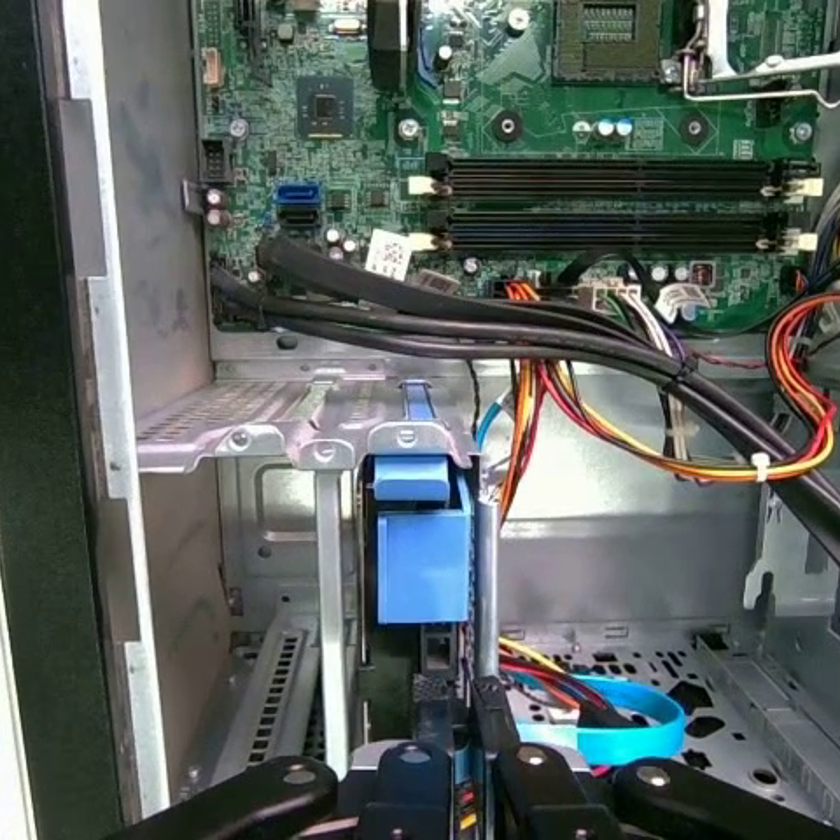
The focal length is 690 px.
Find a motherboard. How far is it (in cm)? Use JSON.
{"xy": [494, 140], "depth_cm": 27.2}
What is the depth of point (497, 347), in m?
0.22
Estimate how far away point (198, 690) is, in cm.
24.8
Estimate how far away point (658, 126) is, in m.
0.27
